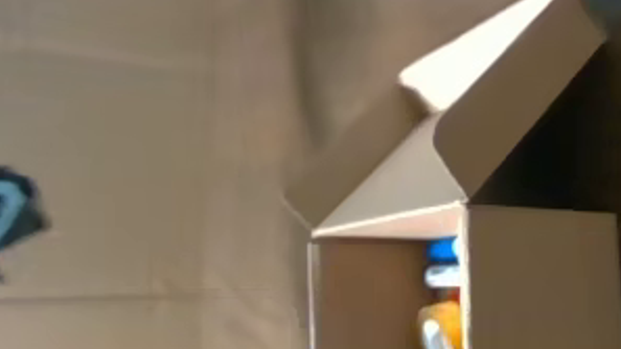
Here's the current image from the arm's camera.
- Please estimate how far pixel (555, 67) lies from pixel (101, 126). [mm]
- About 922 millimetres
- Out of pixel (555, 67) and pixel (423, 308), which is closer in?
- Pixel (555, 67)
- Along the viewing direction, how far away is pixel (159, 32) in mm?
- About 1156 millimetres
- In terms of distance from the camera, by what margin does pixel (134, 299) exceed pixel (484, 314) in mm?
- About 883 millimetres
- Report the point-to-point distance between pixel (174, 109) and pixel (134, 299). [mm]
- About 321 millimetres
